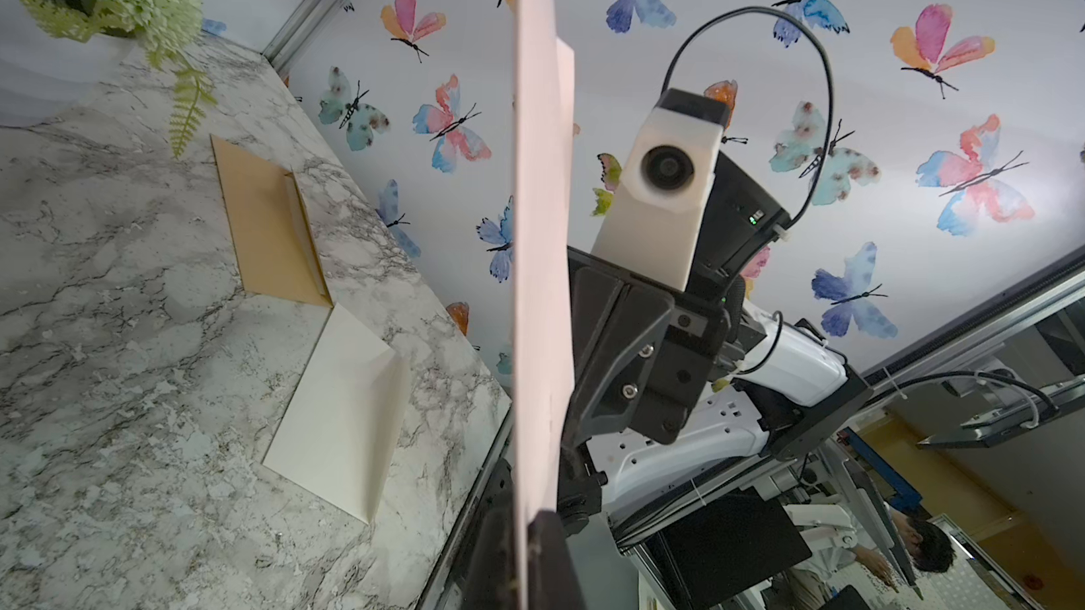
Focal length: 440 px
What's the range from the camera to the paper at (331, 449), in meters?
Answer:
0.424 m
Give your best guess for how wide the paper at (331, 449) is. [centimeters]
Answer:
12.4 cm
